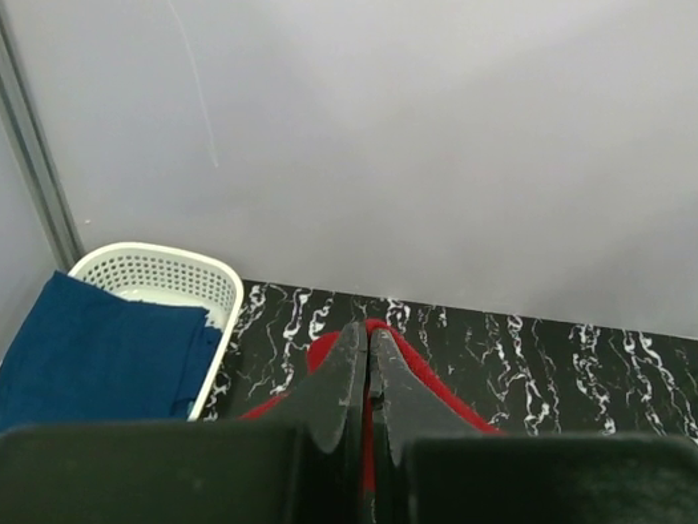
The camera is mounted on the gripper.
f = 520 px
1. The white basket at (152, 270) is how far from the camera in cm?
Around 81.4 centimeters
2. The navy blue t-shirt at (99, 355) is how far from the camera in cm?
Around 66.5 centimeters
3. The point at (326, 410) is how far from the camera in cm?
Around 8.0 centimeters
